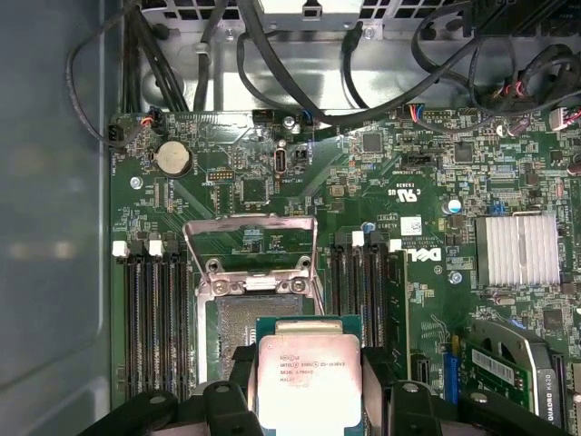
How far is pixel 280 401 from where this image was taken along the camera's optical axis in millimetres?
143

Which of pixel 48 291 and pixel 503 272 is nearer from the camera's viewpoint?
pixel 48 291

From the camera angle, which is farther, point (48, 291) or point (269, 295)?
point (269, 295)

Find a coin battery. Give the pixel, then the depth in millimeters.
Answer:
[173,157], 216 millimeters

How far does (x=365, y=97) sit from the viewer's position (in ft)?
0.788

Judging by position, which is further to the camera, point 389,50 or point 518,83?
point 389,50

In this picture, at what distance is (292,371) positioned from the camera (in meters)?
0.143

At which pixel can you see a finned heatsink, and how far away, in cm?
(517,250), 21.5 cm

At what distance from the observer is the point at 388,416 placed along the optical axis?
105mm

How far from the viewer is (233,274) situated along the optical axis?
213 millimetres

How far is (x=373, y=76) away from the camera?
0.792 ft

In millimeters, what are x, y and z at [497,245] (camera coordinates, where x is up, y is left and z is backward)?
(-14, -125, -215)

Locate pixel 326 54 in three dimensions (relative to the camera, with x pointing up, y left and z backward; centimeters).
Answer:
(11.4, -2.4, -24.2)

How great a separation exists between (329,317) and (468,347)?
9.7 centimetres

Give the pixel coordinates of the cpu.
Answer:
[304,382]

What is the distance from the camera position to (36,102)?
156 millimetres

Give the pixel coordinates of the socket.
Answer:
(259,313)

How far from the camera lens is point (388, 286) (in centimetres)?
21.2

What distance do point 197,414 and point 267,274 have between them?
0.380 ft

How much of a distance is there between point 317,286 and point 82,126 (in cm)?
16.0

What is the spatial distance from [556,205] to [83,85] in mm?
293
